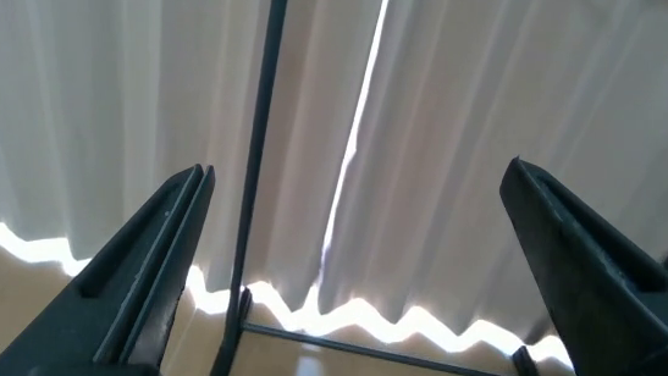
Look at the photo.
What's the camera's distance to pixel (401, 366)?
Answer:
95.8 centimeters.
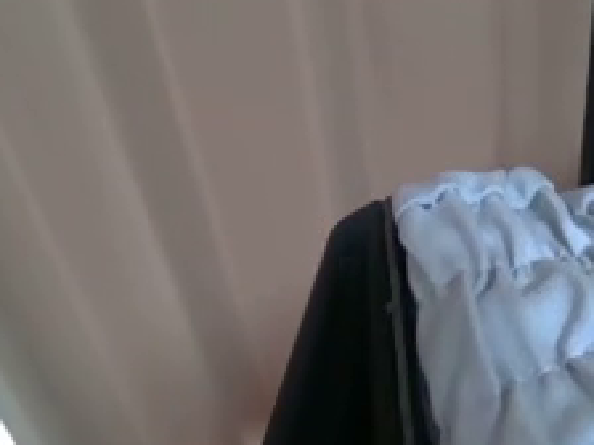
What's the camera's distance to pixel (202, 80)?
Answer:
80.2 centimeters.
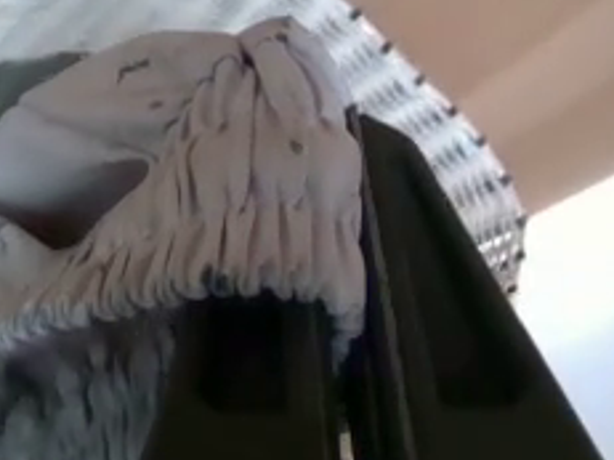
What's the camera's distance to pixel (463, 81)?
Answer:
86.5 centimeters.
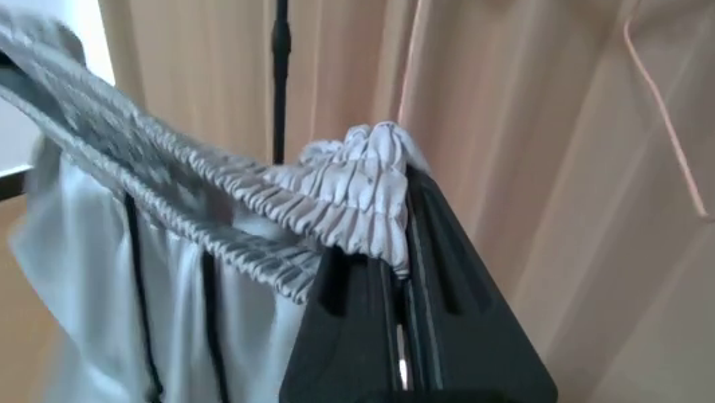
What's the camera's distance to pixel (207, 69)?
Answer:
109.3 centimeters.
